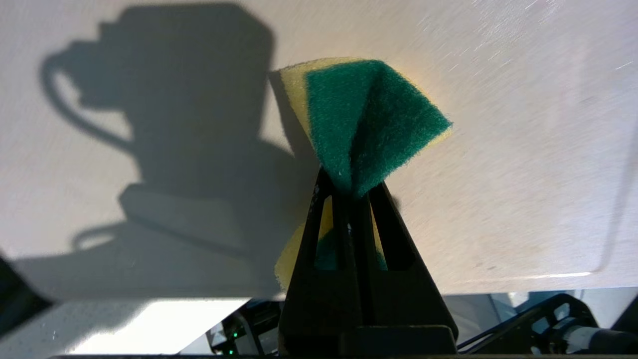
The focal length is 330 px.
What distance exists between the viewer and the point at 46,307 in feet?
0.88

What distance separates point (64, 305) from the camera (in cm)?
27.2
